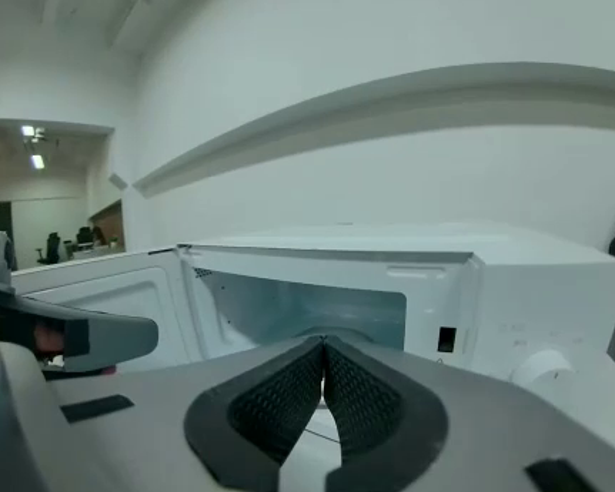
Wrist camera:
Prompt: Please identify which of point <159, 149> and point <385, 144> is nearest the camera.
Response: point <385, 144>

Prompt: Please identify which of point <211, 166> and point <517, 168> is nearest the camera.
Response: point <517, 168>

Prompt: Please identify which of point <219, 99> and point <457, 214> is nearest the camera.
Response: point <457, 214>

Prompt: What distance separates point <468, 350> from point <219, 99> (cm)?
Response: ~136.9 cm

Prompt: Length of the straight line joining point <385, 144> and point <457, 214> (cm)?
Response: ~37.8 cm

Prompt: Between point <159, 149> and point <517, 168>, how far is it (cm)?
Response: ~217.2 cm

